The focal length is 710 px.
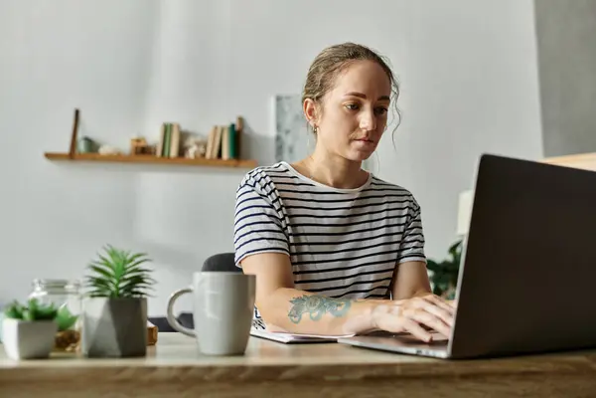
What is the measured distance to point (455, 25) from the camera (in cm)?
391

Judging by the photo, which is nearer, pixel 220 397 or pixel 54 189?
pixel 220 397

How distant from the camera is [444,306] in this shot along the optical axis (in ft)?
2.92

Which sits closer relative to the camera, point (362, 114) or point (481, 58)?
point (362, 114)

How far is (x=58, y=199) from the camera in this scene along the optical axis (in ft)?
11.4

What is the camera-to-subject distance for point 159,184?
11.7 feet

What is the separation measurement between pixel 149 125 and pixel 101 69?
37 centimetres

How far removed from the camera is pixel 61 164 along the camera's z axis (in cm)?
348

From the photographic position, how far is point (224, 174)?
363cm

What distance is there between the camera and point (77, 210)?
3.47 metres

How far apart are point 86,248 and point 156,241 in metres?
0.34

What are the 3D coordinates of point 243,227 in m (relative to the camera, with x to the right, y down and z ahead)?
(-0.11, 0.05, 1.38)

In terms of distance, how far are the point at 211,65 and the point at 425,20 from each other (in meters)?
1.21

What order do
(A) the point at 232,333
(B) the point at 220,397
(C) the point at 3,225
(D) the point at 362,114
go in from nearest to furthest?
1. (B) the point at 220,397
2. (A) the point at 232,333
3. (D) the point at 362,114
4. (C) the point at 3,225

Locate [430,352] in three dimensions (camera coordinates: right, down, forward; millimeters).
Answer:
(134, 155, 714)

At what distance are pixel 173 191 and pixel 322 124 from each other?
85.2 inches

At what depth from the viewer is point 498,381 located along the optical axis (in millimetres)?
689

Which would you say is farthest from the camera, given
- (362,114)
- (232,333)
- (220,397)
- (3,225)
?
(3,225)

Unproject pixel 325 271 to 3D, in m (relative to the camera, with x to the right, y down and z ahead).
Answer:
(0.06, 0.15, 1.46)

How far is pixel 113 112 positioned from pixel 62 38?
0.46 m

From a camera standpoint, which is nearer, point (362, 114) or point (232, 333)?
point (232, 333)

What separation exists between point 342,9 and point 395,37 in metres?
0.33

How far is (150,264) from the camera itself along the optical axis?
137 inches
